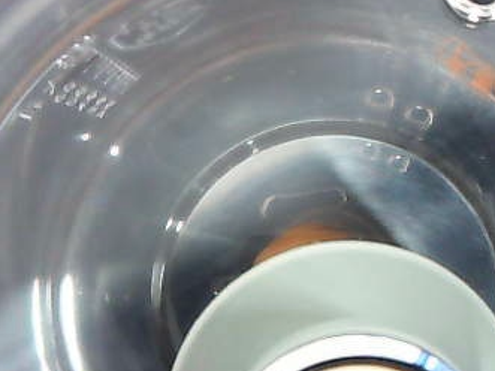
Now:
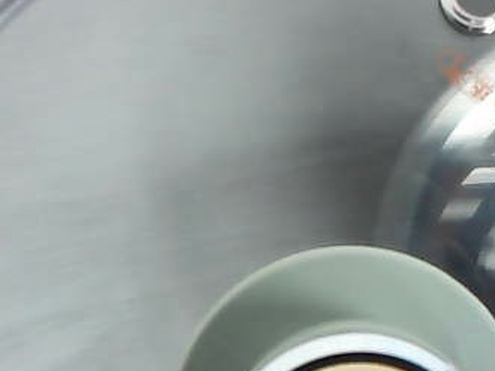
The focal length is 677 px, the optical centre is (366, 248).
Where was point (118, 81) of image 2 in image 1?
out of view
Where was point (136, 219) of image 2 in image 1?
out of view
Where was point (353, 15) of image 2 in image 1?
out of view
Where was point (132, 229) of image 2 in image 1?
out of view
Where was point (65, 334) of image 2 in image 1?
out of view
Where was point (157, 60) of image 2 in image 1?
out of view
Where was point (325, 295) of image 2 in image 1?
moved
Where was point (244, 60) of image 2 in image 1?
out of view
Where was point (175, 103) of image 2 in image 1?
out of view
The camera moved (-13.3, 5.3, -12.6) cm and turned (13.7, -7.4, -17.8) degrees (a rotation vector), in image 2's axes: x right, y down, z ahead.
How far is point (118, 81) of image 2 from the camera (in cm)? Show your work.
In image 1: out of view, so can't triangulate
Depth by eye ≈ 45.9 cm
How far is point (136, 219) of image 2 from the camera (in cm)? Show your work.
In image 1: out of view, so can't triangulate
Depth by eye ≈ 44.4 cm
